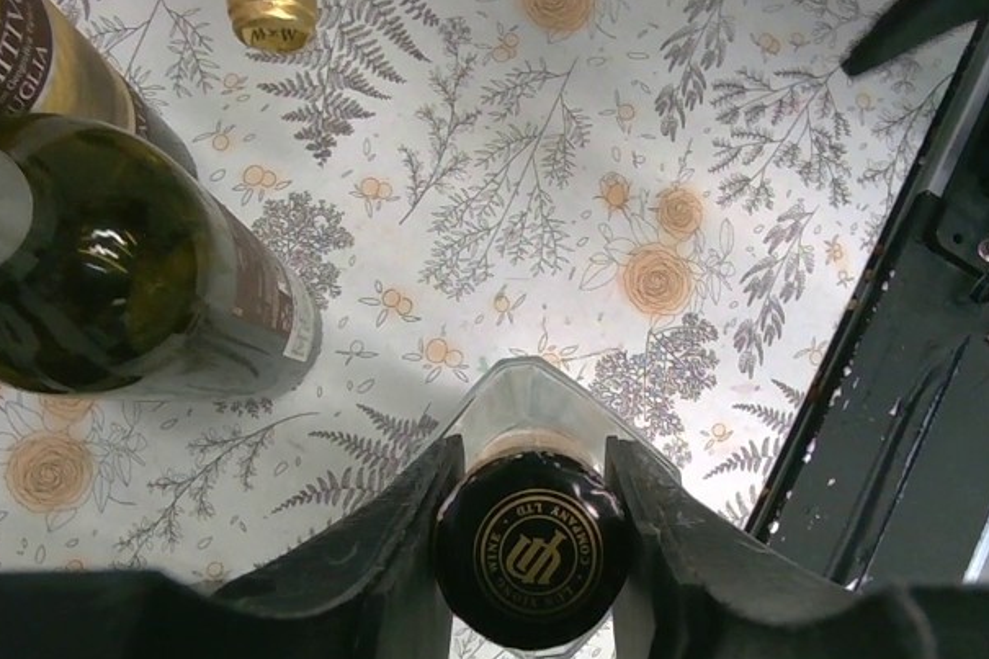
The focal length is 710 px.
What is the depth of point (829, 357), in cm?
40.9
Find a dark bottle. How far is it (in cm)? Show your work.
Pixel: (533, 530)
Edges: (477, 630), (591, 460)
Apparent span = √((591 − 477)² + (630 − 460)²) = 205 px
True span ≈ 3.0 cm
Distance = focal length × true span / apparent span = 710 × 3.0 / 205 = 10.4 cm
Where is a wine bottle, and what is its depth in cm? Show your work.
Pixel: (273, 8)
Edges: (228, 9), (317, 9)
Apparent span = 317 − 228 = 89 px
True span ≈ 2.9 cm
Distance = focal length × true span / apparent span = 710 × 2.9 / 89 = 23.1 cm
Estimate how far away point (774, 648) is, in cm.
5.0
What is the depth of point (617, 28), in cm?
40.3
